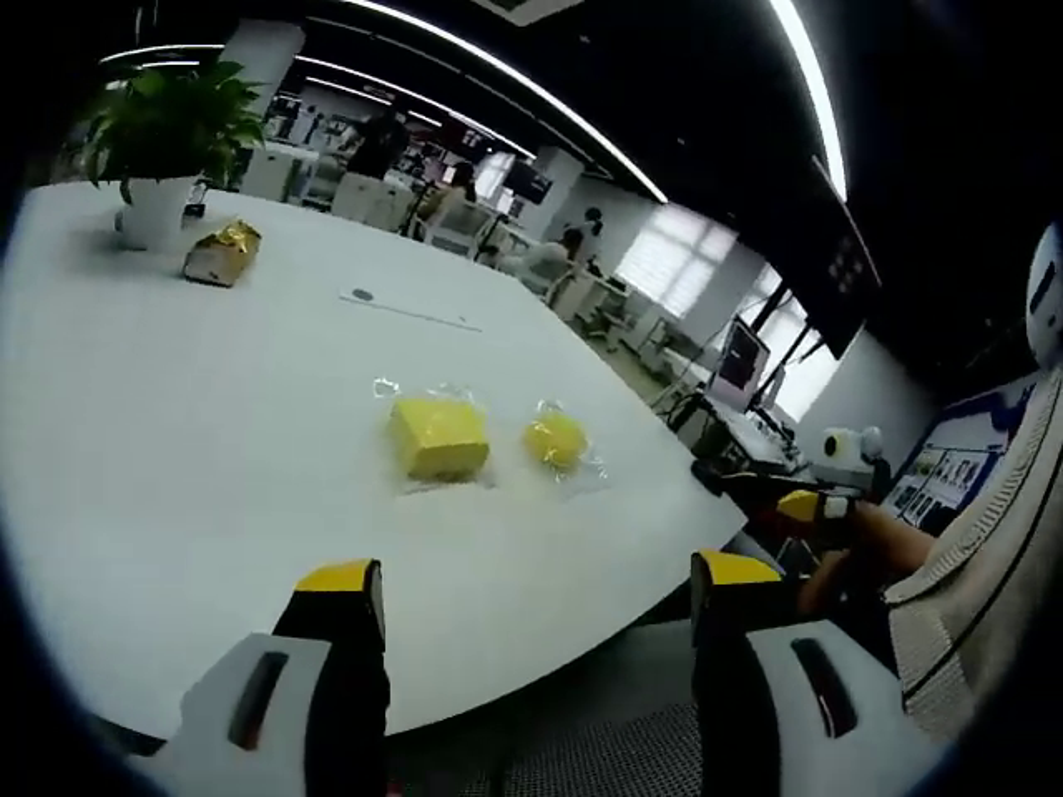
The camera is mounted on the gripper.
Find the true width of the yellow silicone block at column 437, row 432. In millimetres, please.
Something like 92 millimetres.
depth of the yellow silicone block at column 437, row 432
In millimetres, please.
318 millimetres or so.
